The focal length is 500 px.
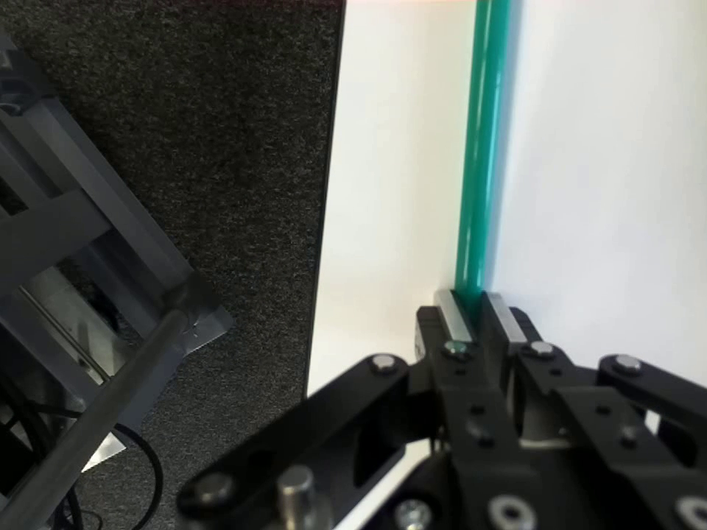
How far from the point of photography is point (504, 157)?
14.9 centimetres

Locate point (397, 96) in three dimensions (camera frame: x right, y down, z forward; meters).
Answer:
(0.012, -0.048, 0.141)

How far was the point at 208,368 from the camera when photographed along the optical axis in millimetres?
1059

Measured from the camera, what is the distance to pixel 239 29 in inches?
31.86

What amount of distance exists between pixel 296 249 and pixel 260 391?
1.108ft

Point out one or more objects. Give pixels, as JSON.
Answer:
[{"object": "hanger", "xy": [482, 147]}]

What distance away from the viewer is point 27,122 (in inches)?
32.07

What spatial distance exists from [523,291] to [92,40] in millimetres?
892

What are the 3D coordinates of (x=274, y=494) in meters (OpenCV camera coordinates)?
(-0.013, 0.038, 0.085)

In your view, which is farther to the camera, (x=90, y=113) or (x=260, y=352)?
(x=260, y=352)

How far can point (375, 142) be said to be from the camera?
0.477ft

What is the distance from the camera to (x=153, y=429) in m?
1.123

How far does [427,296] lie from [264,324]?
2.892 ft

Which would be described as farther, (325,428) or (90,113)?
(90,113)

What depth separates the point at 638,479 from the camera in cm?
7.6

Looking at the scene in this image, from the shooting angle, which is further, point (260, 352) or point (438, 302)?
point (260, 352)

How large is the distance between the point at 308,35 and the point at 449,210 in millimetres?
751

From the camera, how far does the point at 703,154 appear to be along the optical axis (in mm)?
146
